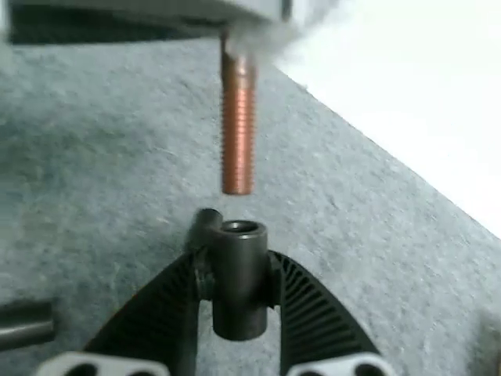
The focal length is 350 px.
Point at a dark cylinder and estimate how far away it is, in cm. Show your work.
Position in the image: (239, 246)
Endpoints: (214, 280), (264, 280)
Apparent size = 264 - 214 = 50 px
True size ~ 1.5 cm
Distance from the camera = focal length * true size / apparent size = 350 * 1.5 / 50 = 10.5 cm
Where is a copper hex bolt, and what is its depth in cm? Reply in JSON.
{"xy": [237, 70], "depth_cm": 9.6}
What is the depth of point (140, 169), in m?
0.255
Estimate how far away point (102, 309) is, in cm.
18.0
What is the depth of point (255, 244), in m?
0.107
